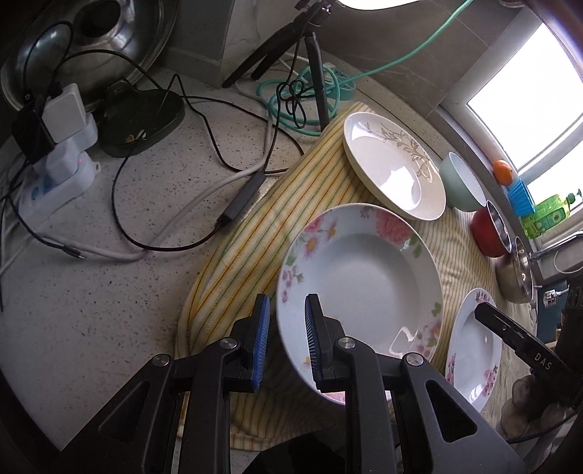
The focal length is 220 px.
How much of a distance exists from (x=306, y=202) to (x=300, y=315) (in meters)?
0.109

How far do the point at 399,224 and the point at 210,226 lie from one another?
18.8 cm

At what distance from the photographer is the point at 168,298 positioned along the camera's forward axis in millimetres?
176

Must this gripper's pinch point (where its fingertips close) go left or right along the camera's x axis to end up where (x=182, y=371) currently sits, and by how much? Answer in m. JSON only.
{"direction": "left", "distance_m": 0.038}

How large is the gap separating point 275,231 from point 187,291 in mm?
96

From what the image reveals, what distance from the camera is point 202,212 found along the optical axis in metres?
0.215

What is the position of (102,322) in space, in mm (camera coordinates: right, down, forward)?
(-172, 75, 145)

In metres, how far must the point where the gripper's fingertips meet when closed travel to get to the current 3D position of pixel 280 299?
0.016

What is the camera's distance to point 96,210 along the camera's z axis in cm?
17.7

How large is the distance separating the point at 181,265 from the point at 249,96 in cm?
28.0

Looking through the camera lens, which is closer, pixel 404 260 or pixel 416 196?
pixel 404 260

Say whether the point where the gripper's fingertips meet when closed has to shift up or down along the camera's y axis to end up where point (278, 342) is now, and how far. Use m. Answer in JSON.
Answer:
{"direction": "down", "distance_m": 0.045}

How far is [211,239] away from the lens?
20.6cm

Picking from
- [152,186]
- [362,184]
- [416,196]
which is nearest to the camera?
[152,186]

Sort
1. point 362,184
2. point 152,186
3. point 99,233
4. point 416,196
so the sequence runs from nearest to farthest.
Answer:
point 99,233, point 152,186, point 362,184, point 416,196

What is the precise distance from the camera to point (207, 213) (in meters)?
0.216

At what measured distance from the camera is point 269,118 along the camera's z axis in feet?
0.921

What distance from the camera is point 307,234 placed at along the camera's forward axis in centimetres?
17.1

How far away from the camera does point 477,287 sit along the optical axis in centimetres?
26.8

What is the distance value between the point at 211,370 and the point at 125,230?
19.1cm

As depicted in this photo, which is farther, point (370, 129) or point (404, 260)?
point (370, 129)

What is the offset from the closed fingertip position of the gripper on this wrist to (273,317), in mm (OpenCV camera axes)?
(-11, 25, 41)

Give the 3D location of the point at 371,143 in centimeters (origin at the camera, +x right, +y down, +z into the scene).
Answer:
(12.1, -14.3, 28.7)

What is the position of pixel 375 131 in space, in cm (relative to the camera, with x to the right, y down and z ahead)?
(13.4, -16.9, 29.4)

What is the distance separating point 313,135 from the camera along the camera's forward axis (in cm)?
28.4

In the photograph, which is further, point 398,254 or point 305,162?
point 305,162

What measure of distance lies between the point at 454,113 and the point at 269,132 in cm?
55.5
